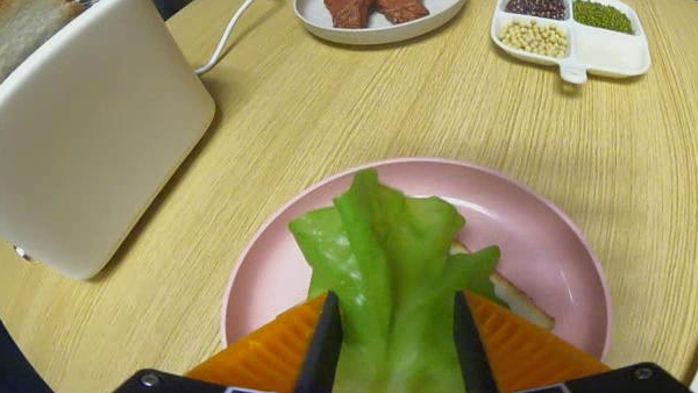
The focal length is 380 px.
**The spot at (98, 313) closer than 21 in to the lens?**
yes

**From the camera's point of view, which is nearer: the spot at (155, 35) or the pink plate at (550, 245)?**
the pink plate at (550, 245)

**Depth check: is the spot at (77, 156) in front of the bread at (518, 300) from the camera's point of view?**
no

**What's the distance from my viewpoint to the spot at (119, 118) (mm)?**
around 232 mm

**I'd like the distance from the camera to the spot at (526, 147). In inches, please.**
around 10.1 in

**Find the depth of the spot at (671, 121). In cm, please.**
around 23.1 cm

